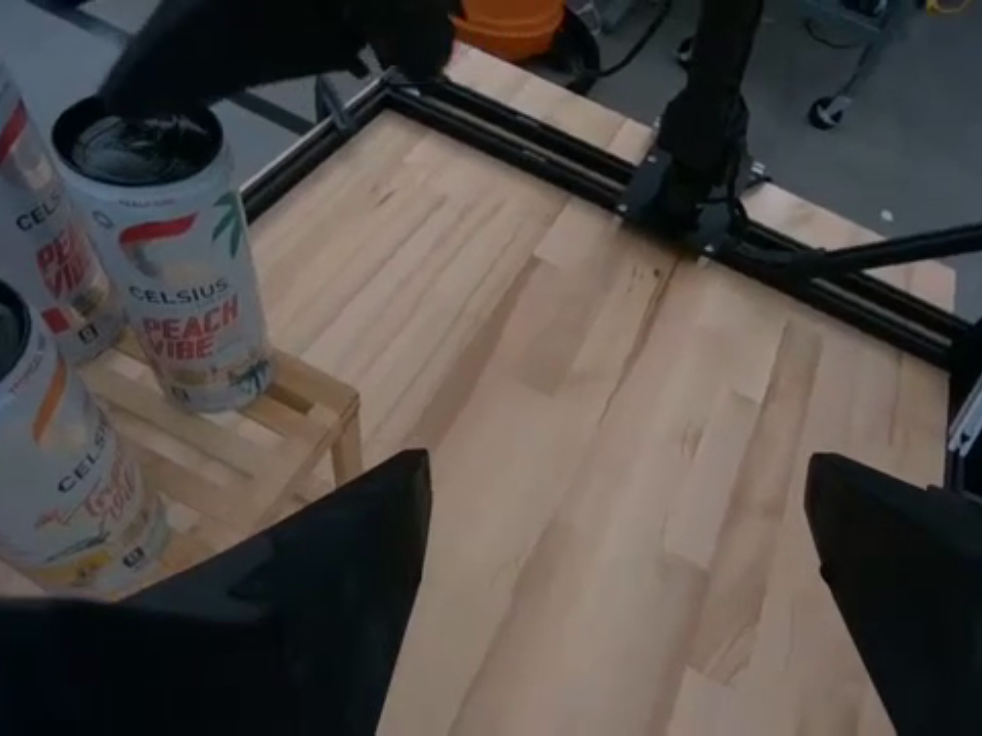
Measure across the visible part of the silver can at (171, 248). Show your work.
Actual span ≈ 5.3 cm
Edge pixels: (110, 273), (244, 221)
Span in the image = sqrt((244 - 110)^2 + (273 - 221)^2) = 144 px
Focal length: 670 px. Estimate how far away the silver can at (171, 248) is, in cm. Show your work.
Distance from the camera = focal length * actual span / span in the image = 670 * 5.3 / 144 = 24.7 cm
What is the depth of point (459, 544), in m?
0.515
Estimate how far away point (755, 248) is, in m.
0.766
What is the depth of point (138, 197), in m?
0.229
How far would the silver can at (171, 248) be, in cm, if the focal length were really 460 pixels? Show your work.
Distance from the camera = focal length * actual span / span in the image = 460 * 5.3 / 144 = 16.9 cm
